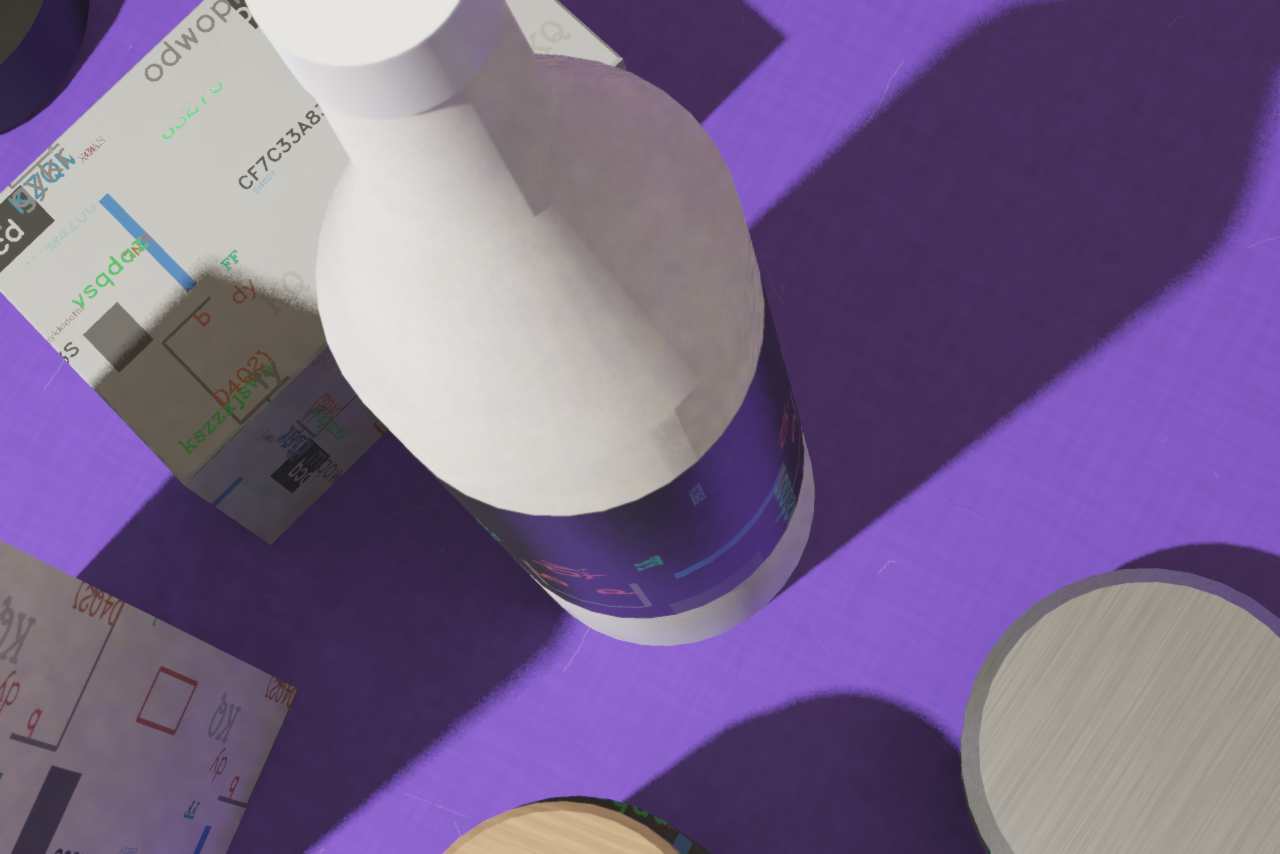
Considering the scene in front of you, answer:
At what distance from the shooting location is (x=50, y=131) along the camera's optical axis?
0.616 metres

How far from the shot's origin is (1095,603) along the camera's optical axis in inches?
20.02

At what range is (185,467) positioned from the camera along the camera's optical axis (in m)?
0.512

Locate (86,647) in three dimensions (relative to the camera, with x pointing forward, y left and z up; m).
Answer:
(0.438, 0.109, -0.043)

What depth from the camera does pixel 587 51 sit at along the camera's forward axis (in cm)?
52.4

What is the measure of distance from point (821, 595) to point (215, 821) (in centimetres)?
15.8

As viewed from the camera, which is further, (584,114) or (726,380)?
(726,380)

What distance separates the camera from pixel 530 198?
12.92 inches

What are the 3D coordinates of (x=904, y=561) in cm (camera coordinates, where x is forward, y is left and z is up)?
(55.2, -6.5, -3.3)

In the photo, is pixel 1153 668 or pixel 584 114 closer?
pixel 584 114

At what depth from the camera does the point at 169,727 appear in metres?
0.492

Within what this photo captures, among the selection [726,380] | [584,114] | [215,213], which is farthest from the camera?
[215,213]

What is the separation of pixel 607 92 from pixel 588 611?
0.190 meters

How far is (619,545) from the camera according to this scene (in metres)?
0.440

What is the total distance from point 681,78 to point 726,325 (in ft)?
0.751

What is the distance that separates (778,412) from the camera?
0.456 m

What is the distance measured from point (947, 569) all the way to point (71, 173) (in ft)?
0.765
